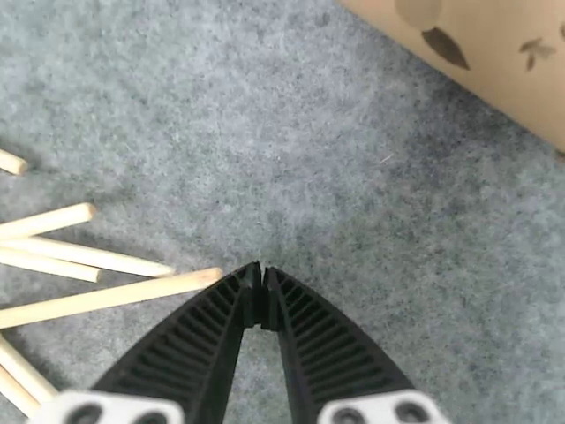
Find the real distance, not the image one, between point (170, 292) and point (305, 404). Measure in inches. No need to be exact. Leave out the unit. 3
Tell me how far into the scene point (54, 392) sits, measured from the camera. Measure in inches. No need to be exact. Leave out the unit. 5
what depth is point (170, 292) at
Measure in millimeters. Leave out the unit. 131
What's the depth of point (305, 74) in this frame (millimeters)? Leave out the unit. 142
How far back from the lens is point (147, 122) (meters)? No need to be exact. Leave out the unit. 0.14
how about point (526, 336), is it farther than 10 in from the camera Nope.
